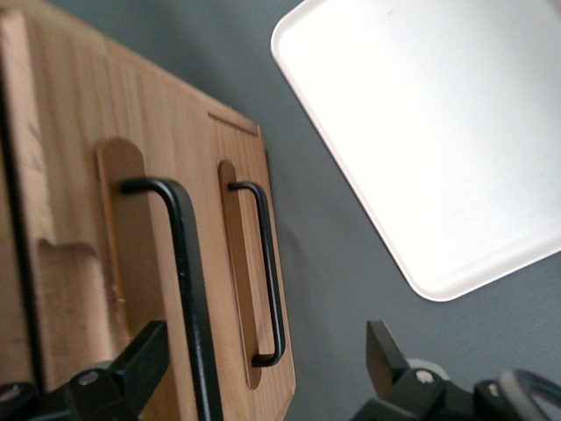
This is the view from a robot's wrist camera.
Estimate the camera's range to pixel (214, 154).
29.2 cm
How far into the scene is pixel (7, 282), counting from the camera?
12.8 cm
Looking at this photo, is pixel (116, 260) or pixel (365, 67) farther from where the picture was taken?
pixel (365, 67)
Depth of pixel (159, 187) minus depth of pixel (35, 323)?
4.4 cm
Pixel (291, 281) is how far from the camera?
44.0 cm
